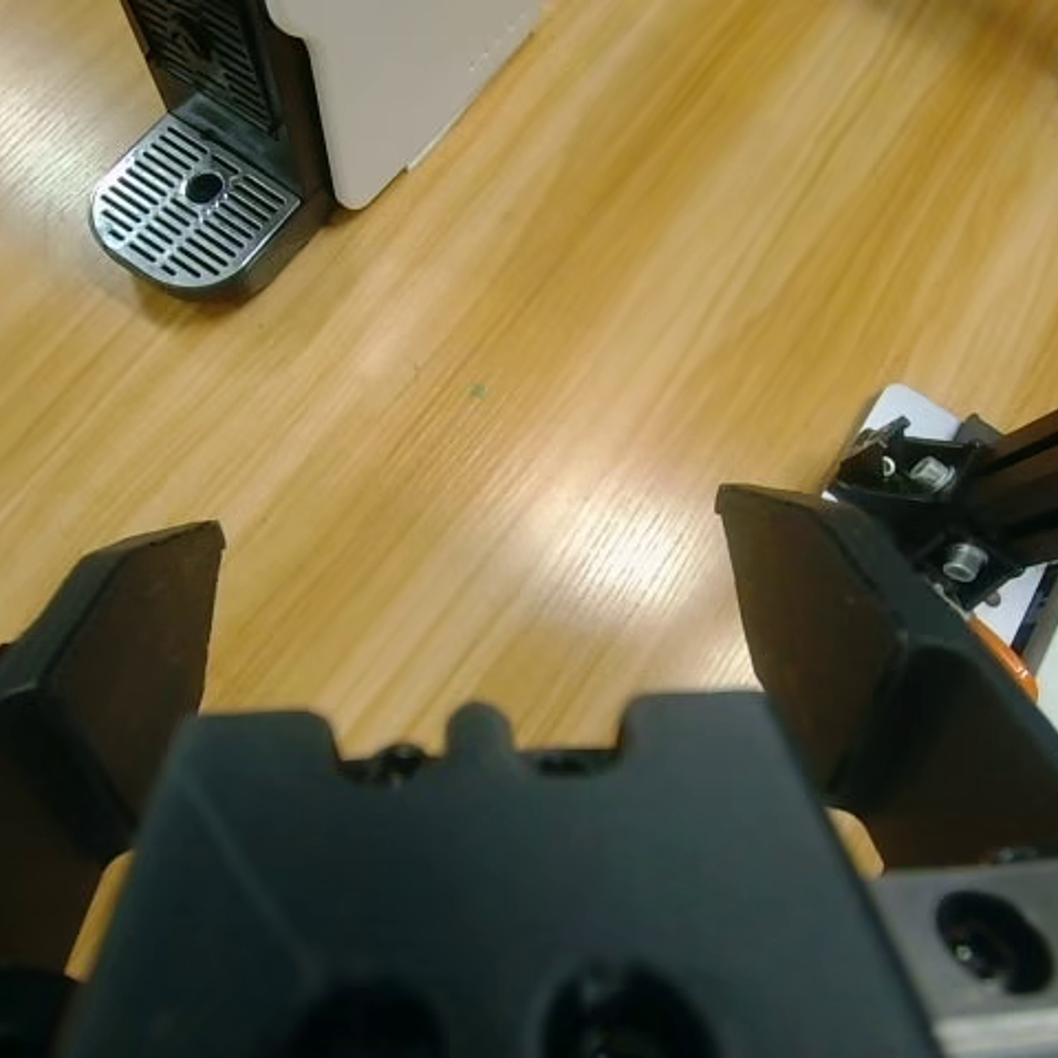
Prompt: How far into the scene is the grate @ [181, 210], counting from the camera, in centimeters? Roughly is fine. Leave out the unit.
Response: 31

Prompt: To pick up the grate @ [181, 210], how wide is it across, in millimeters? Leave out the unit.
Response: 81

